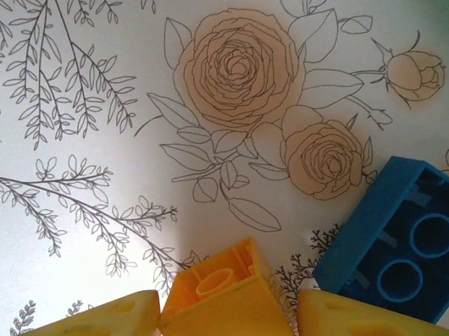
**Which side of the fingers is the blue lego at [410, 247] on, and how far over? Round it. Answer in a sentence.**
It comes to 0.05 m to the right.

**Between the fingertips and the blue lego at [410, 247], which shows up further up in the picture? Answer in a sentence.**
In the picture, the blue lego at [410, 247] appears further up.

